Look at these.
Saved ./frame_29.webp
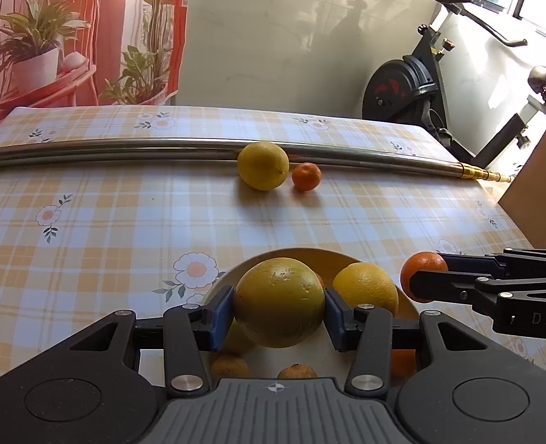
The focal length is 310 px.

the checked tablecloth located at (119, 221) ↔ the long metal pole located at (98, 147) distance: 11.6 cm.
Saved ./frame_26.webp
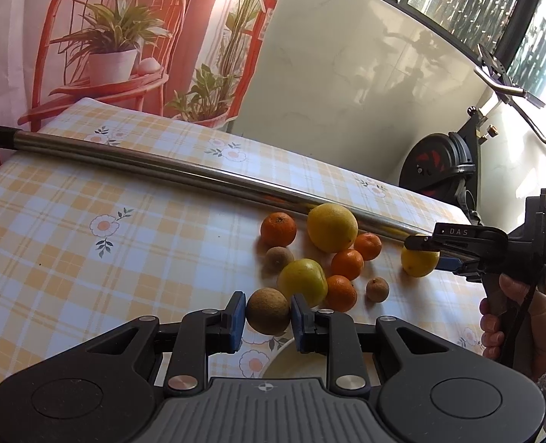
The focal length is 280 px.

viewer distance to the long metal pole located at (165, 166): 31.9 cm.
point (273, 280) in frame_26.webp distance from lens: 28.0 cm.
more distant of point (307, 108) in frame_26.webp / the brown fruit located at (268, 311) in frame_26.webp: Point (307, 108) in frame_26.webp.
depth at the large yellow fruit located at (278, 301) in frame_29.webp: 12.6 cm.
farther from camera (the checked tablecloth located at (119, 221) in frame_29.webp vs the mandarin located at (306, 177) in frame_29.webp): The mandarin.
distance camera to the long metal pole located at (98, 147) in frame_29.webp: 32.3 cm.
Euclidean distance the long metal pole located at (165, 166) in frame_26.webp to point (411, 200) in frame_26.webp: 47.0 cm.
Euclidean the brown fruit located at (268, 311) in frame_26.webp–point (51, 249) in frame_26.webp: 22.2 cm.
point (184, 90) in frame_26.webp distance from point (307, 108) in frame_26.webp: 71.6 cm.
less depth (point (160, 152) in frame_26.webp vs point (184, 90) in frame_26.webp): Point (160, 152) in frame_26.webp.
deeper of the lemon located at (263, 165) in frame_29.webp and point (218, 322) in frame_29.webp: The lemon located at (263, 165) in frame_29.webp.
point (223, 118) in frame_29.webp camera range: 48.0 cm.
